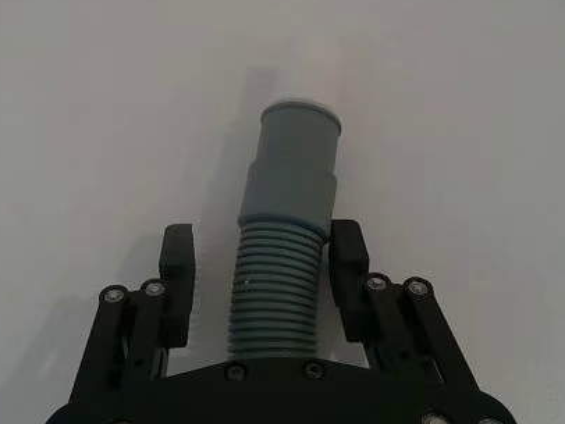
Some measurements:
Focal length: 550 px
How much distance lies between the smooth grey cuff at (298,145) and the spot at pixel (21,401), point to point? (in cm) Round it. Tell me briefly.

Around 11 cm, point to point.

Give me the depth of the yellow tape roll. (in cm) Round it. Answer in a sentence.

I don't see any yellow tape roll in this image.

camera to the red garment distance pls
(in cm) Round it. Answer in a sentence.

I'd need a view that shows the red garment, and this one doesn't.

